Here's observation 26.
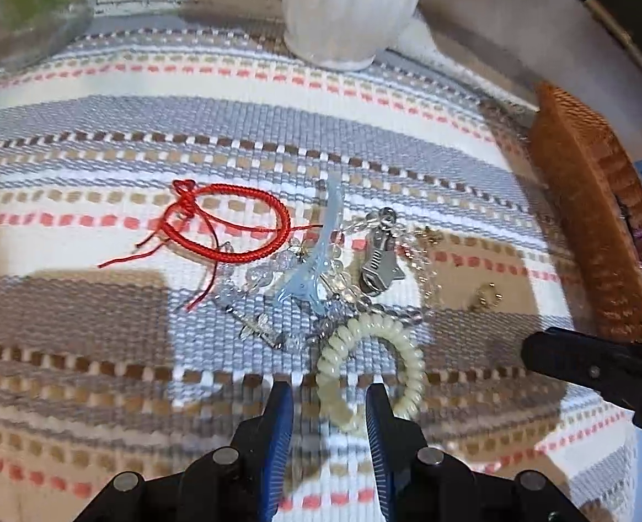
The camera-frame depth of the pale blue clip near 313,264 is 0.157 metres.
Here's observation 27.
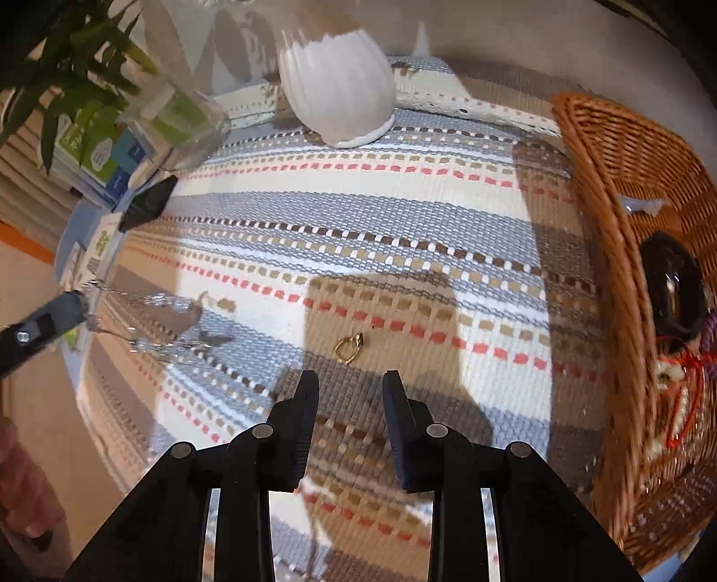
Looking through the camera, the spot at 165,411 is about 0.201 metres away.
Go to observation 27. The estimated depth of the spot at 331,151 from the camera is 0.232 metres.
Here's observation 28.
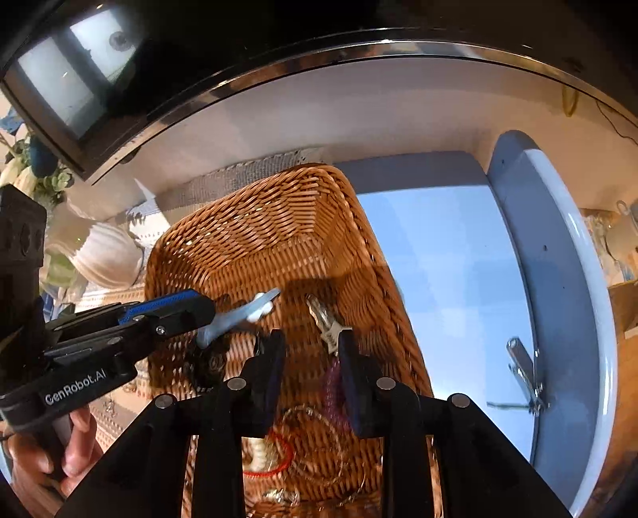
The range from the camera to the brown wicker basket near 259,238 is 0.226 metres.
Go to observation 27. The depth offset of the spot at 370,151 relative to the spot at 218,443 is 0.044 metres.
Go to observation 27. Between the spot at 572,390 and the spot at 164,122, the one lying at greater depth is the spot at 164,122.
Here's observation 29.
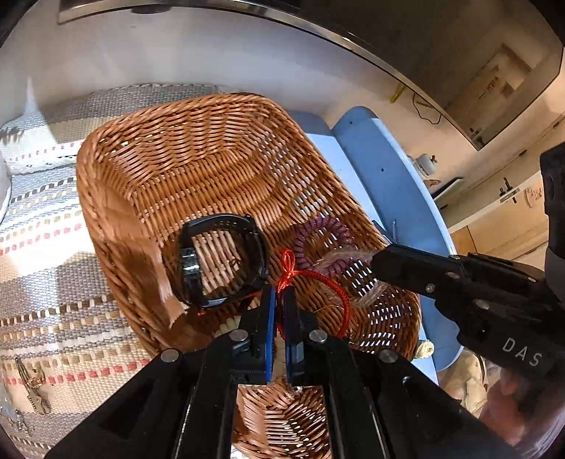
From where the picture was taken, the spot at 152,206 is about 0.166 metres away.
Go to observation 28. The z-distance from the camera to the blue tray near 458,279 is 0.181 metres.
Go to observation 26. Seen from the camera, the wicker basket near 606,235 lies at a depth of 0.192 metres.
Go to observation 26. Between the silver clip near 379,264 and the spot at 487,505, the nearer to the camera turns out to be the spot at 487,505.
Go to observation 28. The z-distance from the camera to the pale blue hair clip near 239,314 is 0.181 metres.
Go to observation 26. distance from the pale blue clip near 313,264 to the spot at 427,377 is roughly 0.079 metres
